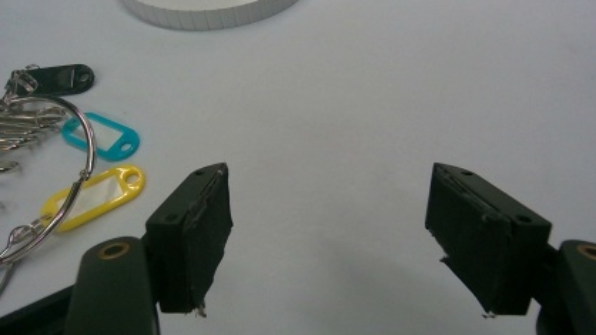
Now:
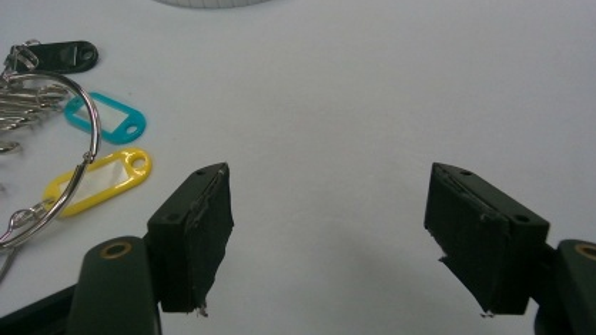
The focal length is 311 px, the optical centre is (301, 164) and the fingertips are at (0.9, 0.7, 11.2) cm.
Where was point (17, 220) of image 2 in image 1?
[16, 236]
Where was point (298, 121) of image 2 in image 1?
[287, 134]
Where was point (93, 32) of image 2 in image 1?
[89, 55]
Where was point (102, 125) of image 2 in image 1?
[98, 143]
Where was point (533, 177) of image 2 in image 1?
[509, 182]
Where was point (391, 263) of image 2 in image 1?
[383, 268]
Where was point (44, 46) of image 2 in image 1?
[43, 70]
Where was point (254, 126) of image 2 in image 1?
[244, 140]
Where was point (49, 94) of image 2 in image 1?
[47, 116]
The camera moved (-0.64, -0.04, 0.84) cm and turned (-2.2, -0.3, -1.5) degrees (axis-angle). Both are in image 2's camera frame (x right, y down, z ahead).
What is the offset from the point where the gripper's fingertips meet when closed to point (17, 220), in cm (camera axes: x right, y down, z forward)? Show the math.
Match in image 1: (16, 236)
Lens distortion: small
With the camera's turn undone = (16, 236) rotated by (2.2, 0.3, 1.5) degrees = (20, 216)
Shift in y = 216 - 220 = -4 px, too small to triangulate
Depth ≈ 13.6 cm
Right of the camera = (x - centre x) · depth / focal length = (17 - 301) · 13.6 / 311 = -12.4 cm
Down from the camera = (y - centre y) · depth / focal length = (220 - 164) · 13.6 / 311 = 2.4 cm
From the fingertips = (right, down, depth) - fingertips = (-12.4, 2.4, 13.6) - (0.9, 0.7, 11.2) = (-13.3, 1.7, 2.4) cm
Would closing now pinch that exact spot? no
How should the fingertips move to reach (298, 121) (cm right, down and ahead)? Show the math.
Match in image 1: (287, 134)
Lens distortion: small
With the camera's turn undone = (287, 134) rotated by (2.2, 0.3, 1.5) degrees = (290, 122)
Shift in x = 290 - 298 = -8 px, too small to triangulate
Depth ≈ 16.8 cm
Right of the camera = (x - centre x) · depth / focal length = (298 - 301) · 16.8 / 311 = -0.2 cm
Down from the camera = (y - centre y) · depth / focal length = (121 - 164) · 16.8 / 311 = -2.3 cm
From the fingertips = (right, down, depth) - fingertips = (-0.2, -2.3, 16.8) - (0.9, 0.7, 11.2) = (-1.1, -3.0, 5.6) cm
Would closing now pinch that exact spot? no
